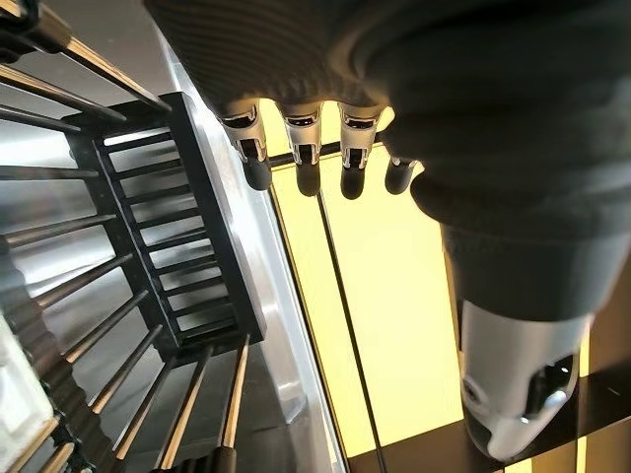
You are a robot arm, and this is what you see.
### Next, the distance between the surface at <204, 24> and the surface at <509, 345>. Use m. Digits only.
0.083

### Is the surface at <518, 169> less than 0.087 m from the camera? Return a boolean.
true

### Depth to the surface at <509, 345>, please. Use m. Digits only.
0.054

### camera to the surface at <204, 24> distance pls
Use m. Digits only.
0.061

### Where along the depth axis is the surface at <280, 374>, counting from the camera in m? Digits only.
0.292

